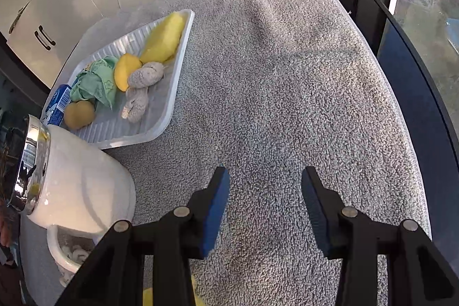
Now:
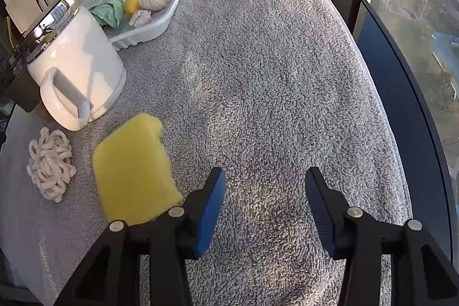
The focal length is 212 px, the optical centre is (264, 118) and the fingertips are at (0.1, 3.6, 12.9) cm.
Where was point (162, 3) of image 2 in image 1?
[159, 75]
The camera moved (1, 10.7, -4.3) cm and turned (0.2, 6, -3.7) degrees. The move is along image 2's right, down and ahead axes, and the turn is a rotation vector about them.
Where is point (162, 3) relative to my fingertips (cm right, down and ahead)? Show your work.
Same point in image 1: (159, 75)
Lens distortion: too large to triangulate
Estimated depth ~ 24.0 cm
Right of the camera ~ -14.2 cm
Down from the camera ~ -16.1 cm
Offset = (right, down, depth) - fingertips = (-14.2, -16.1, 24.0) - (0.1, 3.6, 12.9) = (-14.3, -19.7, 11.1) cm
Between the fingers? no
